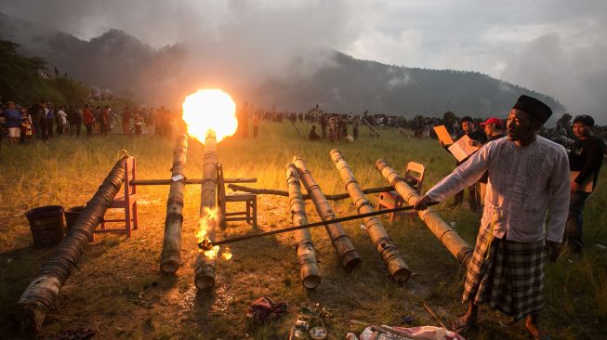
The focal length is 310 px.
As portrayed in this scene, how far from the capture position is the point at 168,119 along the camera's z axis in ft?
73.0

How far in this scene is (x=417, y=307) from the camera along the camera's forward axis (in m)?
4.52

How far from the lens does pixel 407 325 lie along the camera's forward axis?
161 inches

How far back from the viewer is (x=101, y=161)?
1222cm

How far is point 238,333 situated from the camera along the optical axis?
150 inches

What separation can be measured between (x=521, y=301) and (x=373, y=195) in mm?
6849

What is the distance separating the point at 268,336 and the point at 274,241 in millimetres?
2766

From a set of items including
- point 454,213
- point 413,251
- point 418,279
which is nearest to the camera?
point 418,279

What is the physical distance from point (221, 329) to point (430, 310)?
9.13ft

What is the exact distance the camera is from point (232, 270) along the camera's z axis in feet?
17.4

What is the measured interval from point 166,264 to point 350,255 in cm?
293

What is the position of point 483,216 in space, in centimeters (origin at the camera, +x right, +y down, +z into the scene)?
(214, 56, 374)

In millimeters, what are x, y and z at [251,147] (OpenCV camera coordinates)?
(-3015, -1319, 18219)

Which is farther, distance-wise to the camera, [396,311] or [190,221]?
[190,221]

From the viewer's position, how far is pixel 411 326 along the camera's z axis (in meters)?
4.09

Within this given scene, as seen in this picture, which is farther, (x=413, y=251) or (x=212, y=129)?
(x=212, y=129)

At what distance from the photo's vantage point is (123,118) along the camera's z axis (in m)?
22.5

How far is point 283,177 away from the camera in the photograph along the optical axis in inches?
435

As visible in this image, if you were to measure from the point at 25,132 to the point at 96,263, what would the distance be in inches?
581

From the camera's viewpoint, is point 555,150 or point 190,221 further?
point 190,221

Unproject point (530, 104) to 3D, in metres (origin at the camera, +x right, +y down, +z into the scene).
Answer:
(2.31, -0.67, 3.20)

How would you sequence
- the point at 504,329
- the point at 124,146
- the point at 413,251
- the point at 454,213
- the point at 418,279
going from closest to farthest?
the point at 504,329
the point at 418,279
the point at 413,251
the point at 454,213
the point at 124,146

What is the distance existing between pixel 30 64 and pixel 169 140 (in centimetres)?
2182
